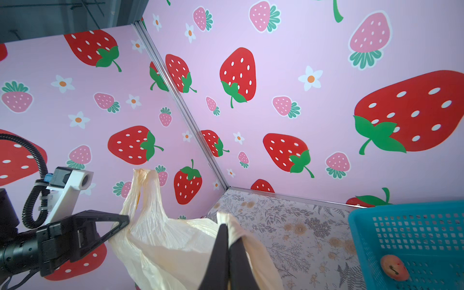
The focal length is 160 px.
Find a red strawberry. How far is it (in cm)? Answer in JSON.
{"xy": [414, 111], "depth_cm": 35.2}
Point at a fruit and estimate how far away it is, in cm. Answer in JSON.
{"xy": [287, 150], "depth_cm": 62.1}
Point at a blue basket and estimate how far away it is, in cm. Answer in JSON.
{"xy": [416, 232], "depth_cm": 35.4}
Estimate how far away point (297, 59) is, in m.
0.451
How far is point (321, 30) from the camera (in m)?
0.388
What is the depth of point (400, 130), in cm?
38.2
